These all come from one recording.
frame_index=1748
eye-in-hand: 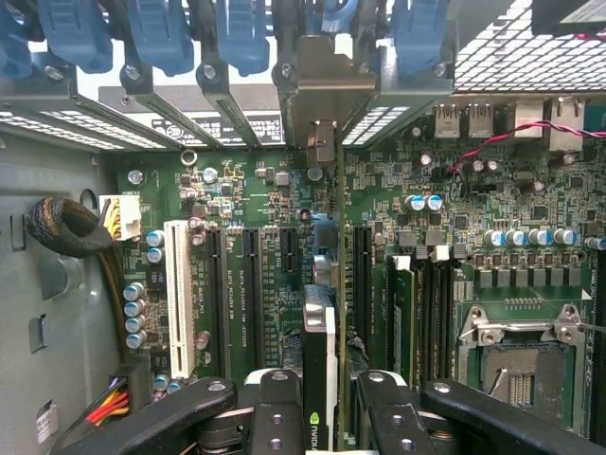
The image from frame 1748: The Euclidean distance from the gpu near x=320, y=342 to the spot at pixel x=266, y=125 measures 0.13 meters.
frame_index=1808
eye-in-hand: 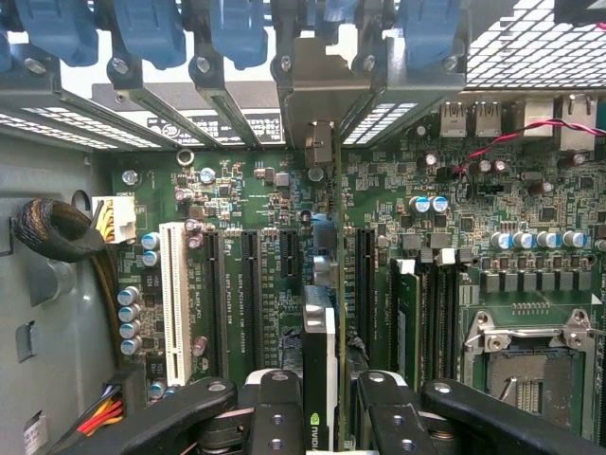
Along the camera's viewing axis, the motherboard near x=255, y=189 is 0.20 meters out.
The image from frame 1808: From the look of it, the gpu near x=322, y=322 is 0.14 meters from the camera.
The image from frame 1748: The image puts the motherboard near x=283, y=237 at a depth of 0.21 meters.
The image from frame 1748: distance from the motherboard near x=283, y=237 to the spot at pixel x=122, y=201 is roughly 0.09 meters
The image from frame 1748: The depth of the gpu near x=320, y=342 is 0.13 meters.
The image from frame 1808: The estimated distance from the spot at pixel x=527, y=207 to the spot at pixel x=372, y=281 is 0.10 meters.
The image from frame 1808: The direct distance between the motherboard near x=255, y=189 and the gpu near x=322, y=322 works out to 0.09 meters.
